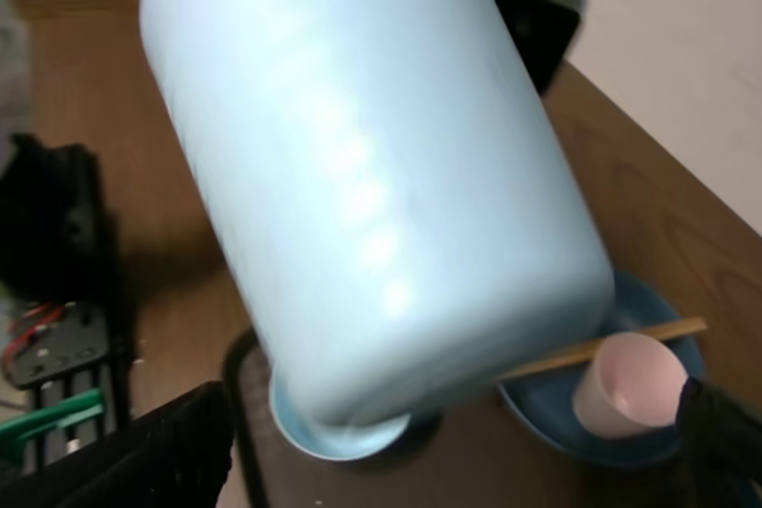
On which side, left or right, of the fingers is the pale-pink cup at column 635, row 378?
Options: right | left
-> right
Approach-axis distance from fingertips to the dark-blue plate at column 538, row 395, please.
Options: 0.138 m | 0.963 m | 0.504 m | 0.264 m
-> 0.264 m
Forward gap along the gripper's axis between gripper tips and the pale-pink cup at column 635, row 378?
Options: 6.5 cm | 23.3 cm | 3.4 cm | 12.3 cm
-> 23.3 cm
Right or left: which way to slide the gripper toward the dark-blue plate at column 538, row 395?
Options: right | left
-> right
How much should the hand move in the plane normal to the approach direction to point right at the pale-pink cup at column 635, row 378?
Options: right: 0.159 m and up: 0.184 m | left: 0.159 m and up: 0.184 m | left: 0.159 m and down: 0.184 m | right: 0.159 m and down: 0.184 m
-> right: 0.159 m and down: 0.184 m
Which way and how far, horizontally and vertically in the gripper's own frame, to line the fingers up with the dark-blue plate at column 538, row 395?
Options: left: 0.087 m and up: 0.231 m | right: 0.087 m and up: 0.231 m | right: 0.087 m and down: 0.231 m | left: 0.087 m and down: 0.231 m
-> right: 0.087 m and down: 0.231 m
